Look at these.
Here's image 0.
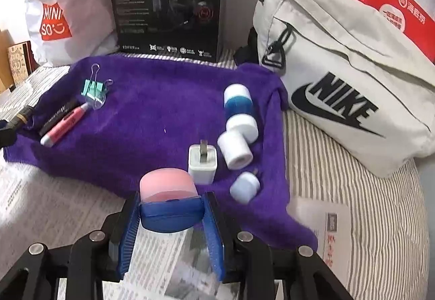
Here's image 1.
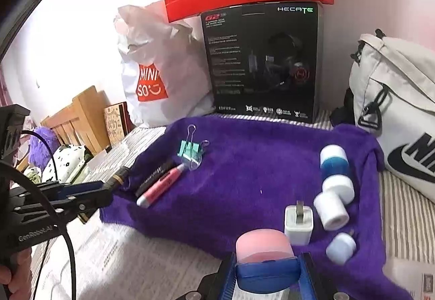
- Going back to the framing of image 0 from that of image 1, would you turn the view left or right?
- right
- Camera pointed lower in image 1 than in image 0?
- no
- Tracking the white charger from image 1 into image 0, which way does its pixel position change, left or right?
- left
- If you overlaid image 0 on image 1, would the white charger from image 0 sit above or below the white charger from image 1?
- above
